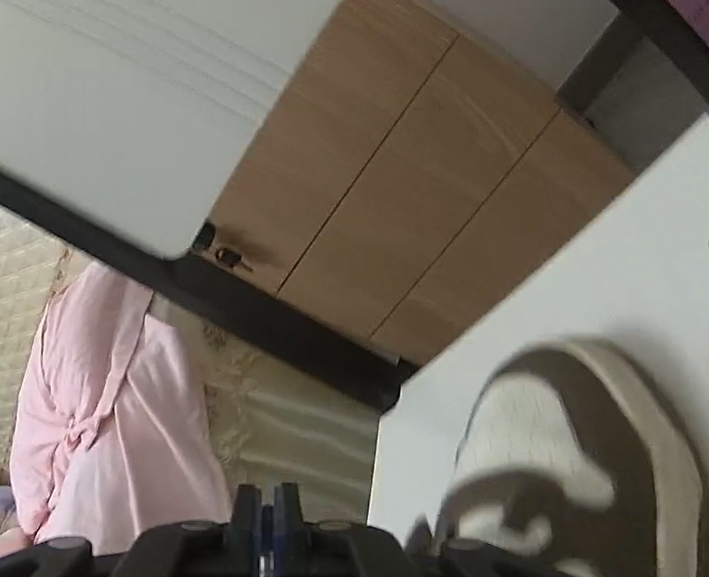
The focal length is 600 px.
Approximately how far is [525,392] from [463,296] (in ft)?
1.83

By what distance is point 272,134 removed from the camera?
2.109ft

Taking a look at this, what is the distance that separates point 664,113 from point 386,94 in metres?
0.55

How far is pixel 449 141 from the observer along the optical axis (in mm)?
656

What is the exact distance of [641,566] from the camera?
6.03 inches

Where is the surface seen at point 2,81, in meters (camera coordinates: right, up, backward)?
(-0.211, 0.136, -0.313)

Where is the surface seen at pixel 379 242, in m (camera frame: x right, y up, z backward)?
(0.031, 0.055, -0.732)

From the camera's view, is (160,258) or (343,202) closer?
(160,258)

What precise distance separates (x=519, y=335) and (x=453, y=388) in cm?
6.1

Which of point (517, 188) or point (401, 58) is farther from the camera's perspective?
point (517, 188)

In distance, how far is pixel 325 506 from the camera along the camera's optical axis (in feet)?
2.34

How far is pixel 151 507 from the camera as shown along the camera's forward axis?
0.58 m

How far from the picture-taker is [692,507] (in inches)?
6.80

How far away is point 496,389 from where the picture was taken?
0.25 meters

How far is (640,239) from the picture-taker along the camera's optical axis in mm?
288

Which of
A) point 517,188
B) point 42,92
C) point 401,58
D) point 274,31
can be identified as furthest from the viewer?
point 517,188

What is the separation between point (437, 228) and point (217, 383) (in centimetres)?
34.3

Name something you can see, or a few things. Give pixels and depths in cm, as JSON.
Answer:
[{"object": "shoe", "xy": [587, 457], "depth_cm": 18.8}]
